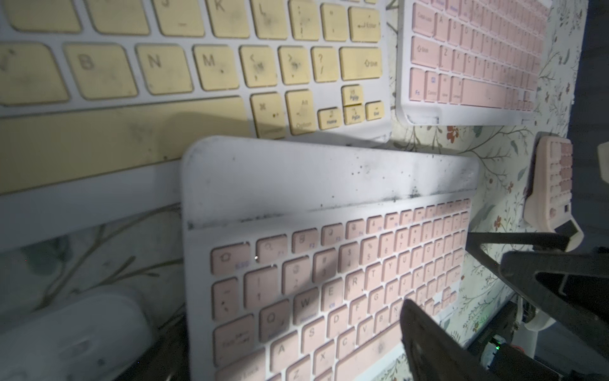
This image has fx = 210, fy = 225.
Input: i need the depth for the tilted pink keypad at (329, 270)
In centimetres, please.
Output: I'd estimate 10.9 centimetres.
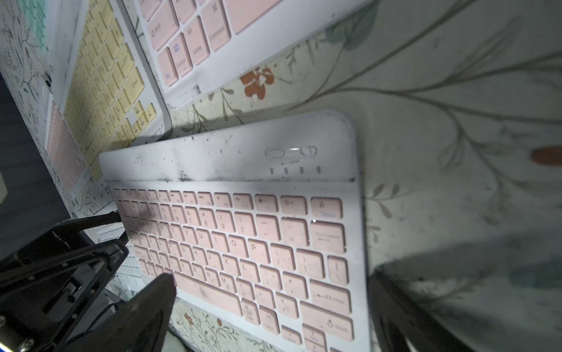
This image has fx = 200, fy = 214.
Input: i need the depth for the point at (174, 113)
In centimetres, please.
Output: I'd estimate 14.1 centimetres.
